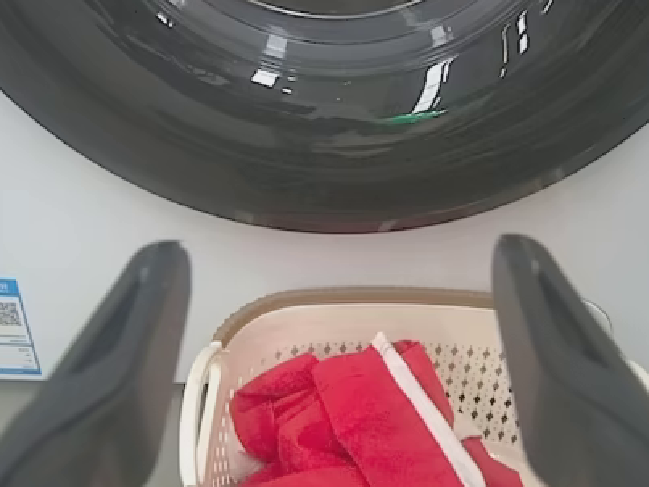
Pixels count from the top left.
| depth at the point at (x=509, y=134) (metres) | 0.48 |
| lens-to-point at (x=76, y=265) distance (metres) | 0.60 |
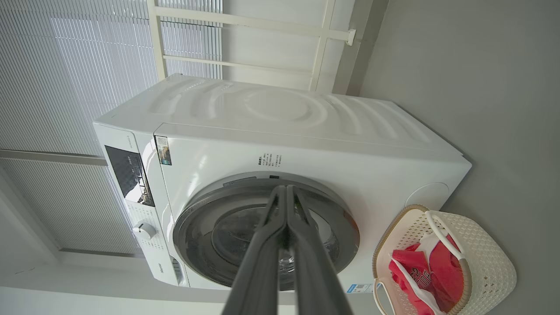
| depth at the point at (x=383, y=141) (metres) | 0.49 |
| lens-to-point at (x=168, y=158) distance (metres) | 0.45 |
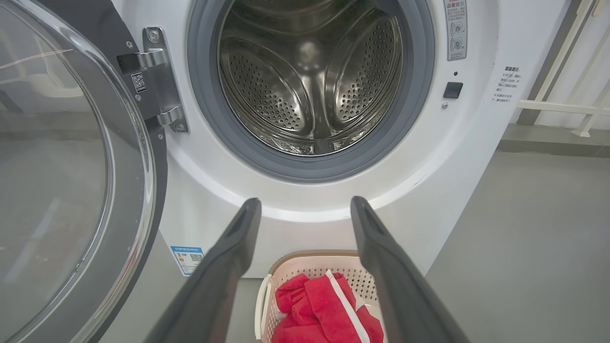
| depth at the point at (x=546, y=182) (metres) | 1.03 |
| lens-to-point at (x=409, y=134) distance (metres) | 0.38 |
